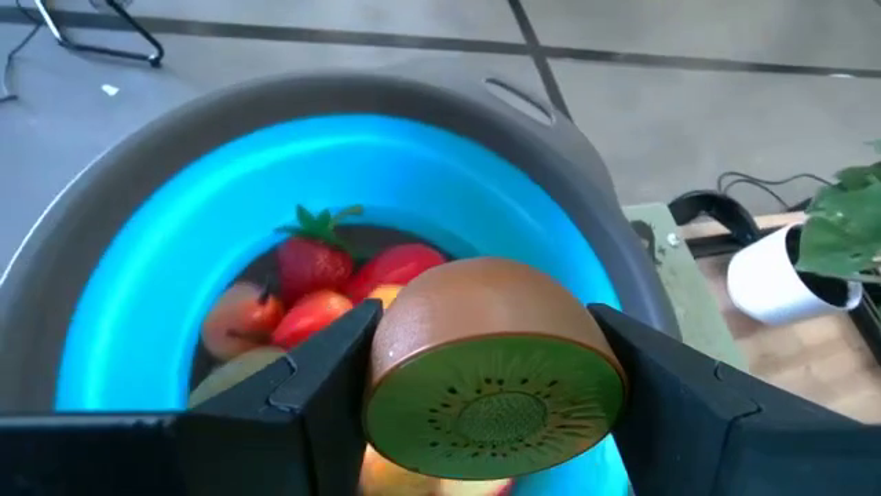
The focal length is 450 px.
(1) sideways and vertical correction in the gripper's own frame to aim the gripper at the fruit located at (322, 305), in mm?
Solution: left 56, down 21
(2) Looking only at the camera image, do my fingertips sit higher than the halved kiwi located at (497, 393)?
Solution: Yes
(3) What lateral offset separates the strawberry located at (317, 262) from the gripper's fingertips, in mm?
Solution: left 62
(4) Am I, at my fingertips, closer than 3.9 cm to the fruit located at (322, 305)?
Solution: No
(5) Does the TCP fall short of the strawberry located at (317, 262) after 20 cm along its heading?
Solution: No
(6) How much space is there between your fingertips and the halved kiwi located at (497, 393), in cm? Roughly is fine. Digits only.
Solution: 3
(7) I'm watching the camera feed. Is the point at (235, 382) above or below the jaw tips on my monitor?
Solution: Below
